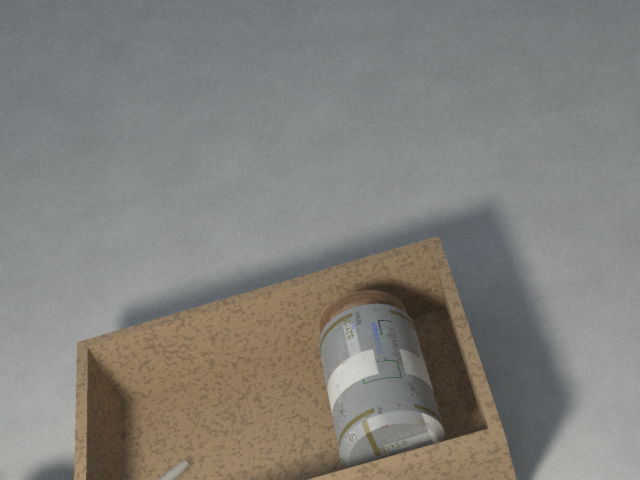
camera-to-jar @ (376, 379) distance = 809 millimetres
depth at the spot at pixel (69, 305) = 1070 millimetres
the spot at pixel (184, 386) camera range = 956 millimetres
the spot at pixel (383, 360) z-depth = 822 millimetres
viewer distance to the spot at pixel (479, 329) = 921 millimetres
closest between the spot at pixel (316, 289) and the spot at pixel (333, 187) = The spot at pixel (316, 289)
